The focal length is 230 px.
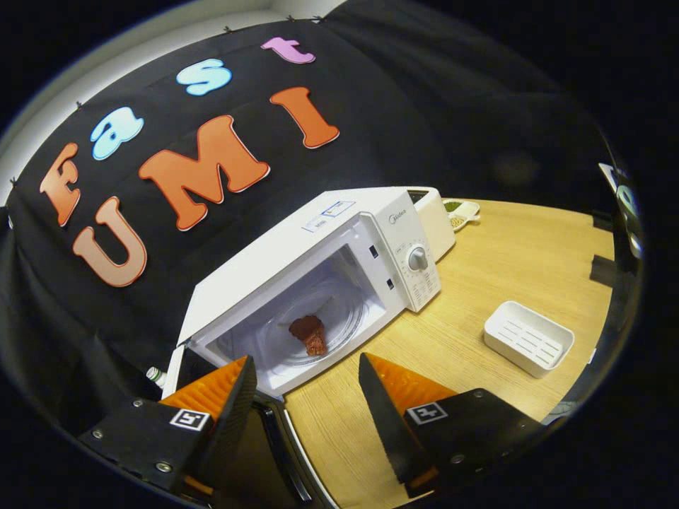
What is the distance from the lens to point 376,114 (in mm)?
743

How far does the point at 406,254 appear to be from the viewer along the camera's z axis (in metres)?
0.345

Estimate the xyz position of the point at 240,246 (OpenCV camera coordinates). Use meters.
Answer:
(-0.304, -0.031, 0.666)

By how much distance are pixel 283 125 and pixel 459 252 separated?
663 mm

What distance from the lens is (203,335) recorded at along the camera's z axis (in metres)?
0.239

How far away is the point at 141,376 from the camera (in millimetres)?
543

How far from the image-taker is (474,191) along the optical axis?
93.7 cm

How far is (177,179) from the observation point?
0.524 meters

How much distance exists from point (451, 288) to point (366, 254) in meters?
0.228

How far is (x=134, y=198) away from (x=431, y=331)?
861 millimetres

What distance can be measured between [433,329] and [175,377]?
15.93 inches

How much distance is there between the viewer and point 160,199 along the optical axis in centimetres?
51.6

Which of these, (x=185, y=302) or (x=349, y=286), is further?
(x=185, y=302)

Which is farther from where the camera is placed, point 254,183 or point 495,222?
point 254,183

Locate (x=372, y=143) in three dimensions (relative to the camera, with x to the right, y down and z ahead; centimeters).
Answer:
(13.9, -47.5, 77.2)

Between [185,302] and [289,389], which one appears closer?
[289,389]

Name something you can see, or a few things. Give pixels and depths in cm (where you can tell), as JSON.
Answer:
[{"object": "counter", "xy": [499, 261], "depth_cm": 41.6}, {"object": "food", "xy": [310, 334], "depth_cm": 41.8}, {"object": "microwave", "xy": [329, 275]}, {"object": "door", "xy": [272, 437]}]

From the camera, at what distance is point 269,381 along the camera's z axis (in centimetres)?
35.7
